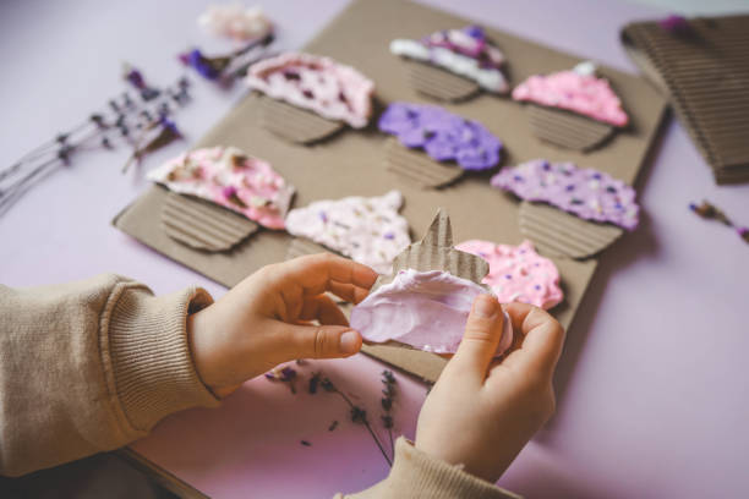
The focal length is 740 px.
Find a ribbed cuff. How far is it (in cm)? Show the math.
Location: (154, 354)
Edge pixels: (146, 289), (158, 421)
Size in pixels = √((158 - 146)² + (421 - 289)²) = 133 px
True size ≈ 5.7 cm
Distance = focal length × true size / size in pixels = 740 × 5.7 / 133 = 31.7 cm
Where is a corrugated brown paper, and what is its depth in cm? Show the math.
Location: (564, 231)
Edge pixels: (519, 219), (613, 241)
Size in pixels = √((613 - 519)² + (241 - 219)²) = 97 px
True size ≈ 5.3 cm
Distance = focal length × true size / size in pixels = 740 × 5.3 / 97 = 40.4 cm
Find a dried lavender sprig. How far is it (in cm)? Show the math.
Location: (356, 415)
Edge pixels: (326, 378), (392, 465)
Size in pixels = √((392 - 326)² + (465 - 378)²) = 109 px
True size ≈ 5.2 cm
Distance = focal length × true size / size in pixels = 740 × 5.2 / 109 = 35.3 cm
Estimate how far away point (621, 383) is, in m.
0.37
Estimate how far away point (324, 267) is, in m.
0.34
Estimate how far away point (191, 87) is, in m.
0.48
